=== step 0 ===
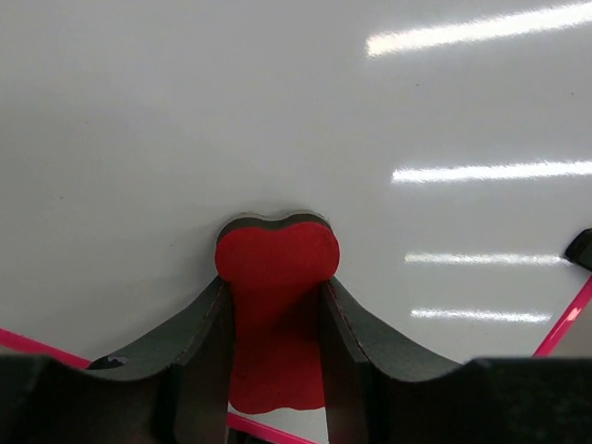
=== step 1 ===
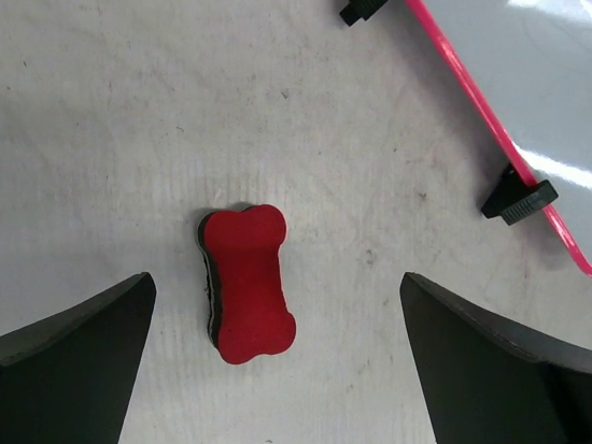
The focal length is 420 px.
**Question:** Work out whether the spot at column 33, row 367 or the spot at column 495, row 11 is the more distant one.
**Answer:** The spot at column 495, row 11

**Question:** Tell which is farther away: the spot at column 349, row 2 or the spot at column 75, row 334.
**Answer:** The spot at column 349, row 2

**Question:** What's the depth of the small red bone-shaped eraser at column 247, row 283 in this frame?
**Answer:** 18.9 cm

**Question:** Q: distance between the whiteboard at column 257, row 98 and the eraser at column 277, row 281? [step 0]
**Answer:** 5.9 cm

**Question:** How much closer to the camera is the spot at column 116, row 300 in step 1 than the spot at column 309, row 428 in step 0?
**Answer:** 5.3 cm

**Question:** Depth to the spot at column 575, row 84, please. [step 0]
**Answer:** 14.8 cm

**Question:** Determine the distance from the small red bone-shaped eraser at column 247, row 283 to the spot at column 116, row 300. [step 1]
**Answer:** 8.0 cm

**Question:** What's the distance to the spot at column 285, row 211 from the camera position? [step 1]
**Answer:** 21.5 cm

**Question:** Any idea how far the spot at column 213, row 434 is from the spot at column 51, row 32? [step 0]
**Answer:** 12.2 cm

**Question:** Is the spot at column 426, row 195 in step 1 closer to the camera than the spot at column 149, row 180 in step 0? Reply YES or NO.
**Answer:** NO

